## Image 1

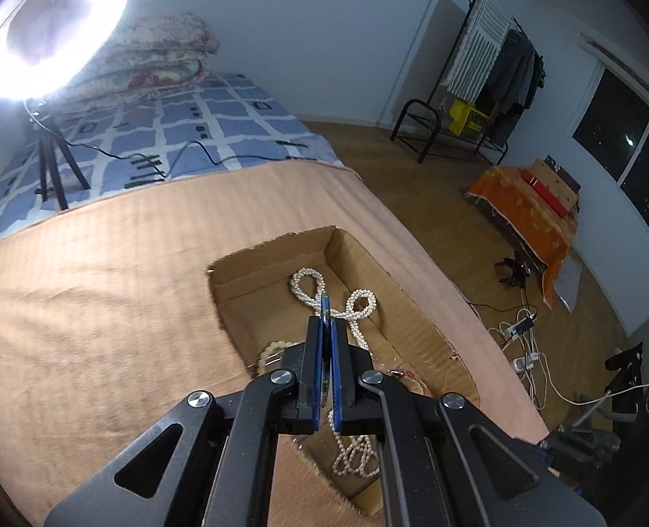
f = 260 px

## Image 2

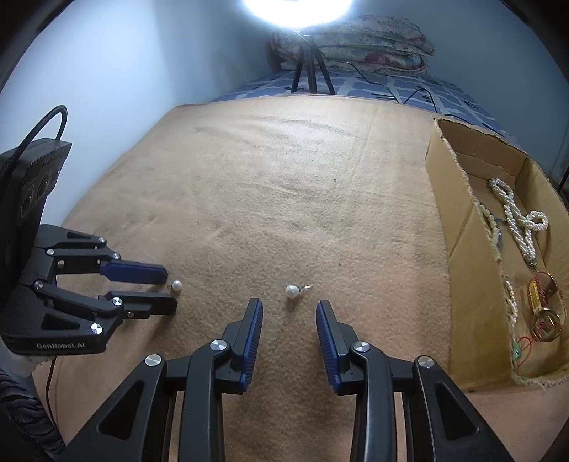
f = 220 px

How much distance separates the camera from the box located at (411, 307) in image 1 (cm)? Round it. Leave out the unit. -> 26
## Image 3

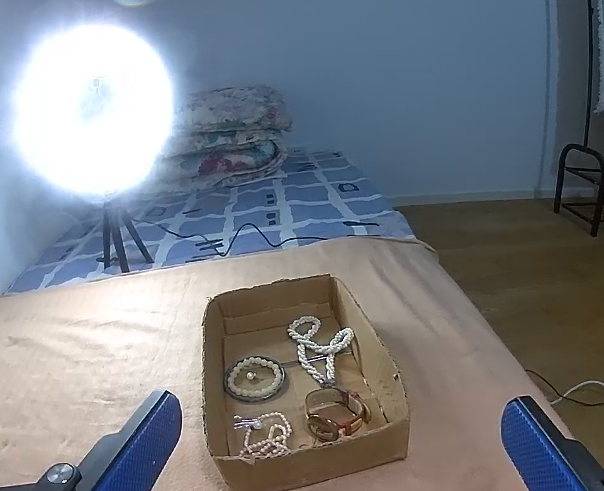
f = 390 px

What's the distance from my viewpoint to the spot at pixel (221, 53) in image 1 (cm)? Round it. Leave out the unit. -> 95
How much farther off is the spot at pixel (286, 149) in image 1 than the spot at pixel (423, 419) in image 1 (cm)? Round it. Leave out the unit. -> 49
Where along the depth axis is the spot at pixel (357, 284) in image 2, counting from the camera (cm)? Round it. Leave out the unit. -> 14
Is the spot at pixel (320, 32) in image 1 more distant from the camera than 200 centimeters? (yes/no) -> no
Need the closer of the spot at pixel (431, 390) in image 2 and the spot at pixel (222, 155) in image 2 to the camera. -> spot at pixel (431, 390) in image 2
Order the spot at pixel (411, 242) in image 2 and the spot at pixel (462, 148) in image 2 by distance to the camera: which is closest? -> spot at pixel (411, 242) in image 2
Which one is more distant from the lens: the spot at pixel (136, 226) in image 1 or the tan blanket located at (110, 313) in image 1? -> spot at pixel (136, 226) in image 1
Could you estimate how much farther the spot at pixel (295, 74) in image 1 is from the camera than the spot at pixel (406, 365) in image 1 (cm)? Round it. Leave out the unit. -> 100
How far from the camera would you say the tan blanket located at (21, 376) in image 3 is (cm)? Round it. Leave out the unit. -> 44
